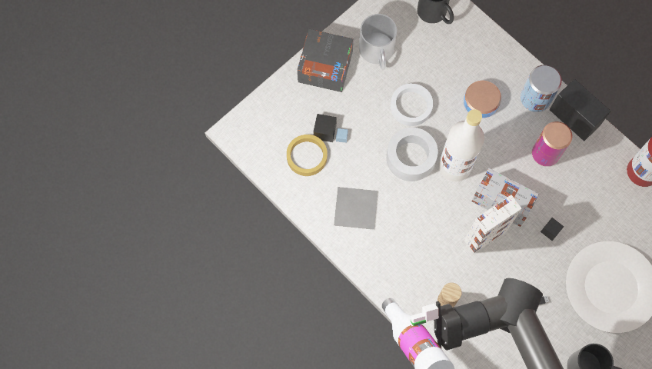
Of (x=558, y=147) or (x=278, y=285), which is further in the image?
(x=278, y=285)

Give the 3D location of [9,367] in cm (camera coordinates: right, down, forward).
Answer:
(-92.9, 53.6, 276.4)

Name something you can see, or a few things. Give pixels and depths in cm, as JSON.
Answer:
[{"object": "box", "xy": [324, 60], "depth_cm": 219.1}, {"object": "block", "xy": [325, 127], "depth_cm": 216.5}]

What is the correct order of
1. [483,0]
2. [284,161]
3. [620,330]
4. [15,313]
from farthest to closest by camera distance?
[483,0], [15,313], [284,161], [620,330]

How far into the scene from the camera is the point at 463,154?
6.570 ft

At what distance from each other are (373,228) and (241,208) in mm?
869

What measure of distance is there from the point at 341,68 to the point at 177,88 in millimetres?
1007

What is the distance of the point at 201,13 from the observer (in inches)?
123.35

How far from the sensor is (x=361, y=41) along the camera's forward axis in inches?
87.02

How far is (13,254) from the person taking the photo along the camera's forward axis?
9.422 feet

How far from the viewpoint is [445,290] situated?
78.95 inches

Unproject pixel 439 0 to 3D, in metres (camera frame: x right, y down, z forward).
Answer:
(0.279, -0.453, 2.318)

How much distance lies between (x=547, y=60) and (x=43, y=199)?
5.484 feet

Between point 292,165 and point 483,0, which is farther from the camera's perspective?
point 483,0

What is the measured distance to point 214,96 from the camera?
119.60 inches

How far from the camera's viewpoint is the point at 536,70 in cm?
214.2

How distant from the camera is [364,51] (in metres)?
2.237

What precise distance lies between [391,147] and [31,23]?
1555 mm
